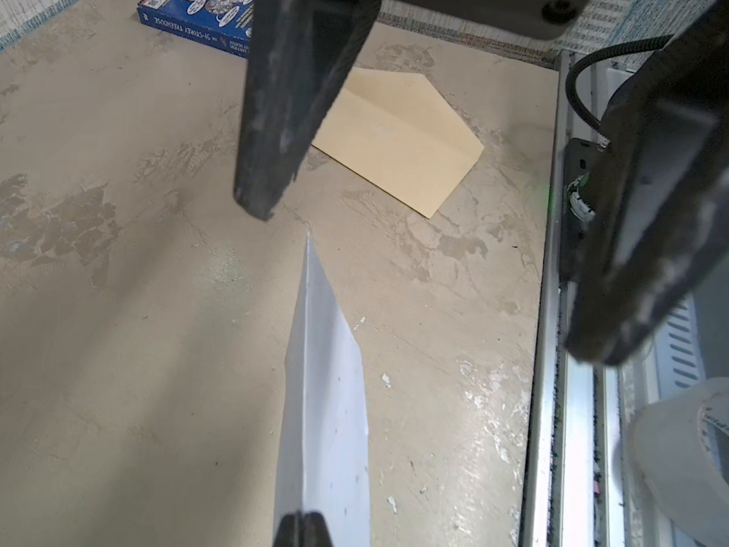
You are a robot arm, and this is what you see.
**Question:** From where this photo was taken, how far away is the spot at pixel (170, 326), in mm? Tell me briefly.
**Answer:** The spot at pixel (170, 326) is at a depth of 310 millimetres.

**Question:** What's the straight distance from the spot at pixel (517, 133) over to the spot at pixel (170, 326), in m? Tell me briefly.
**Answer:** From the spot at pixel (517, 133) to the spot at pixel (170, 326) it is 0.448 metres.

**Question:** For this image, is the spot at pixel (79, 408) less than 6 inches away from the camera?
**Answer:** no

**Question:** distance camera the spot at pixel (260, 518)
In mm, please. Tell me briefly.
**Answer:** The spot at pixel (260, 518) has a depth from the camera of 256 millimetres.

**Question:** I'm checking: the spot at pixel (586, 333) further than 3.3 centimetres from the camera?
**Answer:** yes

